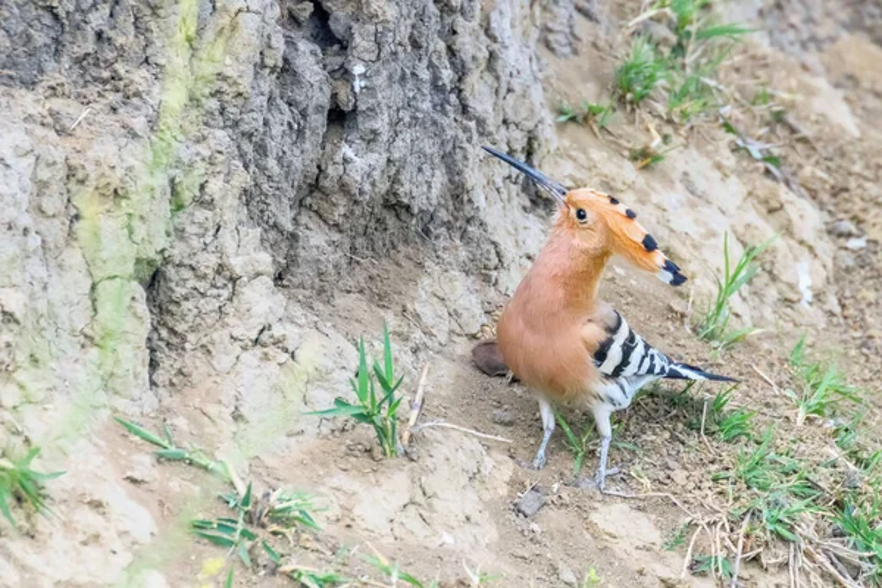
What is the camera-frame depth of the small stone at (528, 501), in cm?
856.2
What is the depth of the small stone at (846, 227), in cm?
1377.3
